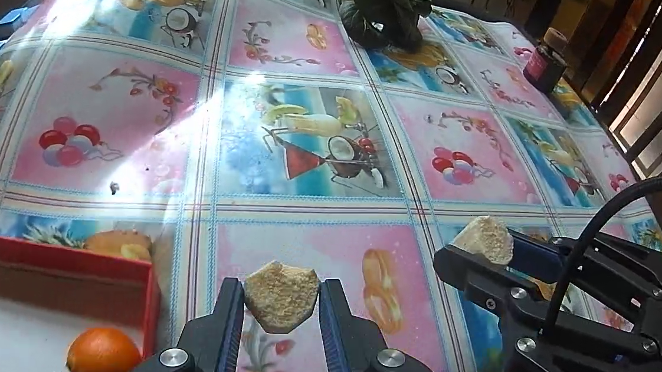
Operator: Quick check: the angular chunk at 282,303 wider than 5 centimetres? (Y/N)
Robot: N
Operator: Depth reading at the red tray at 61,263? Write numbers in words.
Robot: sixteen centimetres
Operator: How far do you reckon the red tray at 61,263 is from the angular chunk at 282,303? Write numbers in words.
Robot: twelve centimetres
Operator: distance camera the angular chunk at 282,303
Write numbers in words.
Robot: eleven centimetres
